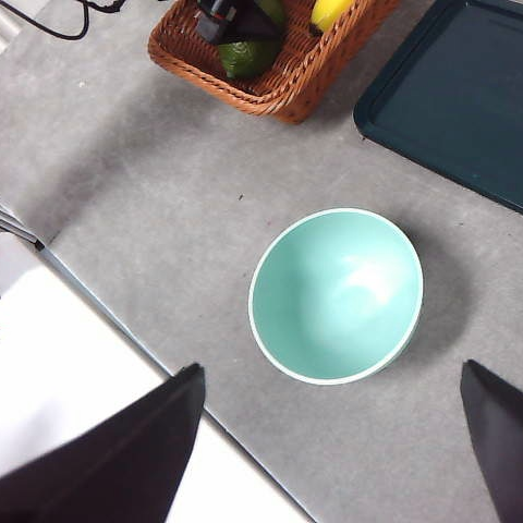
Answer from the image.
Question: How far must the end effector move forward until its tips are level with the basket @ (291, 87)? [inches] Number only.
Answer: 12.1

Question: In the camera's picture, would you move the gripper up or down to point at the avocado @ (243, 57)?
Answer: up

Question: lateral delta fingertips to the avocado @ (243, 57)
[inches] Number only. Use signs: + is right.
Answer: -3.2

Question: How far should the hand move laterally to line up with the basket @ (291, 87)? [inches] Number only. Positive means right.
Answer: -1.3

